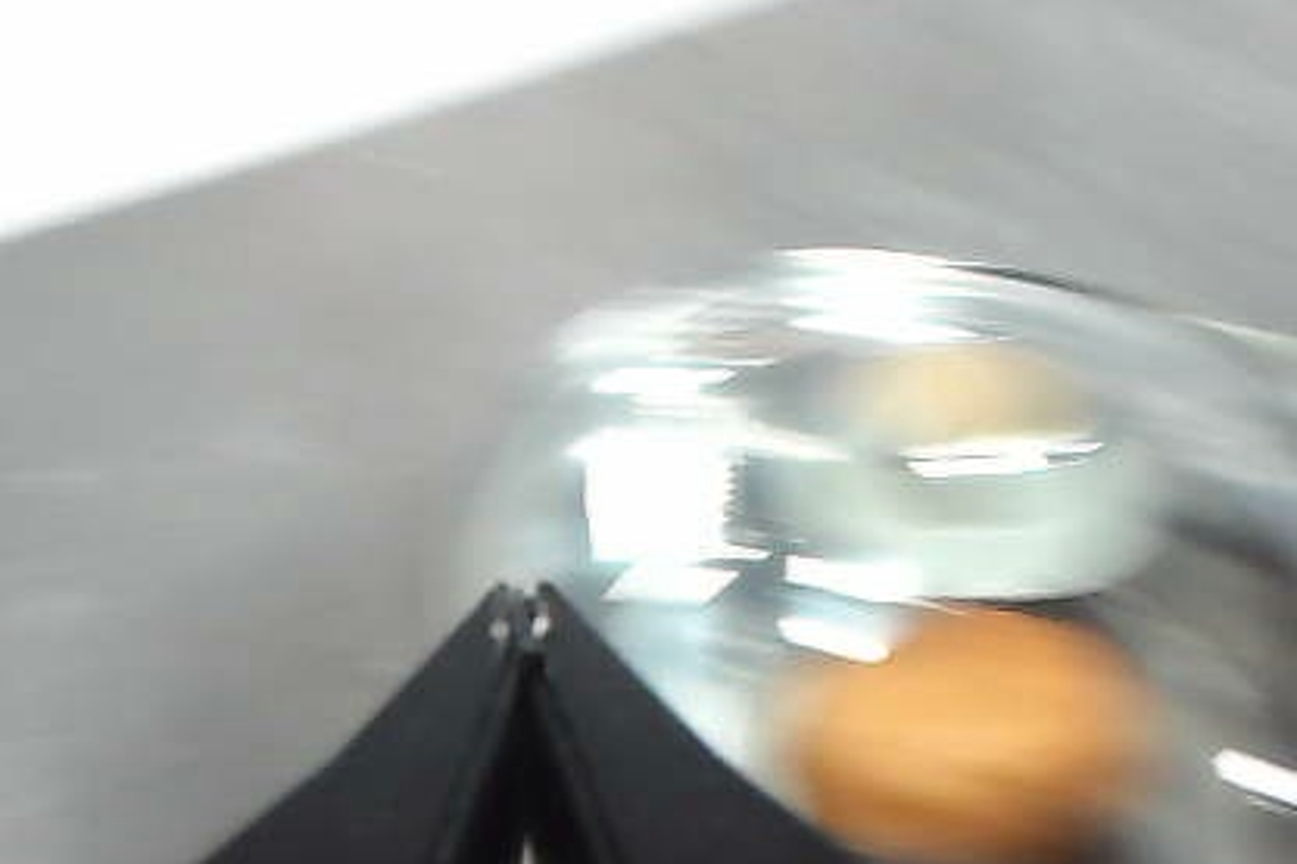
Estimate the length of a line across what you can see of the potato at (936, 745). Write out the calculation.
True size ≈ 10.2 cm
Edges: (777, 745), (1155, 745)
Size in pixels = 1155 - 777 = 378 px
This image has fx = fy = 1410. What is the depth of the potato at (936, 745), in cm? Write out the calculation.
Distance = focal length × true size / size in pixels = 1410 × 10.2 / 378 = 38.0 cm
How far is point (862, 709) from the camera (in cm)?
37.4
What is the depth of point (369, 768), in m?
0.094
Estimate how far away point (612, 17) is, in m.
0.849
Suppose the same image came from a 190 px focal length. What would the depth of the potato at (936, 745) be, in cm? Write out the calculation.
Distance = focal length × true size / size in pixels = 190 × 10.2 / 378 = 5.1 cm
